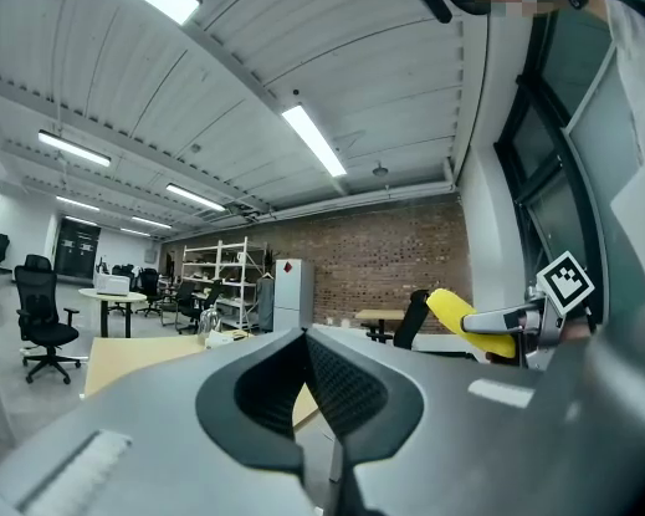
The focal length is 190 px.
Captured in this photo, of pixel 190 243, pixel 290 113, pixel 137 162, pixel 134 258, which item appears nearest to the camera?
pixel 290 113

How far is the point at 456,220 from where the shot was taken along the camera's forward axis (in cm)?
266.8

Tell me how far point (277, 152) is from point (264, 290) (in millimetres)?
2347

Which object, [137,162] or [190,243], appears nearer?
[137,162]

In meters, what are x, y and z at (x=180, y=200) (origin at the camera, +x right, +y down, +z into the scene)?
(-3.311, -1.304, 3.541)

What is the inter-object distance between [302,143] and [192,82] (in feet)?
4.314

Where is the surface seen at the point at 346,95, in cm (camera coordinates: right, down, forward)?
(26.6, -153.6, 141.5)

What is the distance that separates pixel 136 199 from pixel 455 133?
20.613 ft

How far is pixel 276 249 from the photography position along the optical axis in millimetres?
4011

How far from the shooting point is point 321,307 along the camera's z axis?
341.7 cm

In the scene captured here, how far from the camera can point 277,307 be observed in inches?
123.07

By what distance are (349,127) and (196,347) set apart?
2460mm

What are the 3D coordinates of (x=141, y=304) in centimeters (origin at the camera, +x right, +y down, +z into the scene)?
(-488.3, 140.1, 374.5)

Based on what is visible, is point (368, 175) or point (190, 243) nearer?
point (368, 175)

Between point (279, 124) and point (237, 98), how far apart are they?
0.510 m

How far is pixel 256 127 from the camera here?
1.791 m

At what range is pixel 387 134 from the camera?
196.7 cm

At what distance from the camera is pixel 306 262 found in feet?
10.589

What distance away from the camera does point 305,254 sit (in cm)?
369.8

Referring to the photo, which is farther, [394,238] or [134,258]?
[134,258]

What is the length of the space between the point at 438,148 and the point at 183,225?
6259 mm

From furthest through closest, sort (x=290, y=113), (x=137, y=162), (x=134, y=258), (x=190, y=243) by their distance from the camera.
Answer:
1. (x=190, y=243)
2. (x=134, y=258)
3. (x=137, y=162)
4. (x=290, y=113)

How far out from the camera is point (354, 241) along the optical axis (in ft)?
10.862
